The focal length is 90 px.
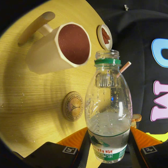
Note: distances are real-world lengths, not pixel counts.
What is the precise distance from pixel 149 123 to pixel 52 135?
0.665m

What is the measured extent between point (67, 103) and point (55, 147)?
0.177 meters

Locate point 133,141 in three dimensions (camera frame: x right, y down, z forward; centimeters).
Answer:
(5.6, 8.5, 7.4)

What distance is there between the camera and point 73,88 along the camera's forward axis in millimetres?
276

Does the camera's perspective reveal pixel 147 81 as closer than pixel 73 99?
No

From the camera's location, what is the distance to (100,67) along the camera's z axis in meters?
0.098

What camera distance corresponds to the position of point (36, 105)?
183mm

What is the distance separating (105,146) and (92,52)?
402 mm

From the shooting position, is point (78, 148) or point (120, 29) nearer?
point (78, 148)

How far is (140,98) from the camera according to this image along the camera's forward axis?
1.646 feet

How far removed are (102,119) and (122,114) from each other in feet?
0.075

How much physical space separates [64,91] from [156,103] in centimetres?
59.5

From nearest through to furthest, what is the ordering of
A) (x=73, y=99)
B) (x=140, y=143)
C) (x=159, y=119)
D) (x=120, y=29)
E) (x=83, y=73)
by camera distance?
1. (x=140, y=143)
2. (x=73, y=99)
3. (x=83, y=73)
4. (x=159, y=119)
5. (x=120, y=29)

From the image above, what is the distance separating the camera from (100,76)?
0.095 metres

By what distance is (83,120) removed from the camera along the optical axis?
0.903 feet

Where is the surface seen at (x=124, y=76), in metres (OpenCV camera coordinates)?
(0.282, -0.065, 0.567)

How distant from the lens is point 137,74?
515 mm

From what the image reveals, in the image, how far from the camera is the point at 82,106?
0.284 meters

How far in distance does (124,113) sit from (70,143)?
3.29 inches

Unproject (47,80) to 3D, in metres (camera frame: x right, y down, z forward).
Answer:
(-0.097, -0.011, 0.218)

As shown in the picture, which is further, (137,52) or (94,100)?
(137,52)

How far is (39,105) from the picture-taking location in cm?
18.9

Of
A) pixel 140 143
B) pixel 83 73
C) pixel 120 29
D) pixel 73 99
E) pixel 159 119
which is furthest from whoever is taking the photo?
pixel 120 29
